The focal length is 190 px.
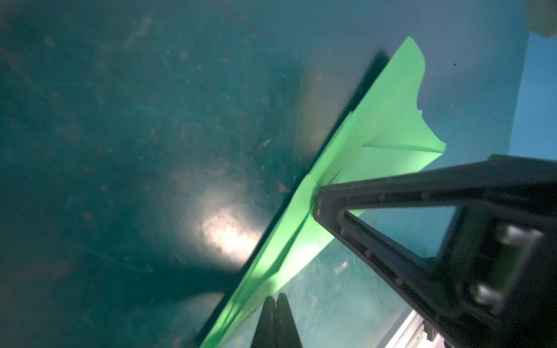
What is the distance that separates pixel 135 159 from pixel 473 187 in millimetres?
118

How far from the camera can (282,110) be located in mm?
90

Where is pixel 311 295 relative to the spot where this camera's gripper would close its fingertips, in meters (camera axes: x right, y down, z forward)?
(0.024, 0.017, 0.031)

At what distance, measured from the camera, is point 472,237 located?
0.071m

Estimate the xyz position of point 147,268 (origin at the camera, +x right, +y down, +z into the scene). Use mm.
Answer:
(-47, 29, 70)

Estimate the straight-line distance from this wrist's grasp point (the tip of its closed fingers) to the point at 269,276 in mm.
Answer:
10

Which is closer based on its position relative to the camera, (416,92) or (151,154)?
(151,154)

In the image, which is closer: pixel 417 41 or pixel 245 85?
pixel 245 85

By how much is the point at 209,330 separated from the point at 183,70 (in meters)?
0.101

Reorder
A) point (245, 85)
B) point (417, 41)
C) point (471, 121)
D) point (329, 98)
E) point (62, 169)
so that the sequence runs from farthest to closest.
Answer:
point (471, 121) > point (417, 41) > point (329, 98) > point (245, 85) > point (62, 169)

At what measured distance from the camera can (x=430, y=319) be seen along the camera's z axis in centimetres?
8.0

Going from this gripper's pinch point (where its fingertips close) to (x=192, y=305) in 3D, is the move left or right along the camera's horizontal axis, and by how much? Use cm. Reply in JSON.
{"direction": "left", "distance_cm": 3.5}

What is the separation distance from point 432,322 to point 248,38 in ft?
0.426

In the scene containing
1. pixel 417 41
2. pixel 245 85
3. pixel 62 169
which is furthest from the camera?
pixel 417 41

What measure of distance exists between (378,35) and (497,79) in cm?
27.8

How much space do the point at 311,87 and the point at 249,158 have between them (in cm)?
4.6

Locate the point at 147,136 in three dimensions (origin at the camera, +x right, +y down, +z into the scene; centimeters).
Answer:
(-4.2, -1.4, 6.3)

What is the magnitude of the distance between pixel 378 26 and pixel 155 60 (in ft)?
0.398

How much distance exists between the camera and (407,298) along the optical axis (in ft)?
0.285

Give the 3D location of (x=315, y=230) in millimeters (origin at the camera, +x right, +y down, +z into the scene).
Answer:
(23, 27, 115)

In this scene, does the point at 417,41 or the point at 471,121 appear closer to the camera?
the point at 417,41

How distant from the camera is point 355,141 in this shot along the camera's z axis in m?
0.120

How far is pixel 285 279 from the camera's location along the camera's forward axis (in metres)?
0.109

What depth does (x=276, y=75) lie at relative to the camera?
84 millimetres

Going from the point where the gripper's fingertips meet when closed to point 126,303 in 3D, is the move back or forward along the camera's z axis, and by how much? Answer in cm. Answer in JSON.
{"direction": "back", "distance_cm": 2.5}

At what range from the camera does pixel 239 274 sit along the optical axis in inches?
3.63

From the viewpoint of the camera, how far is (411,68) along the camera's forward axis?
0.131 metres
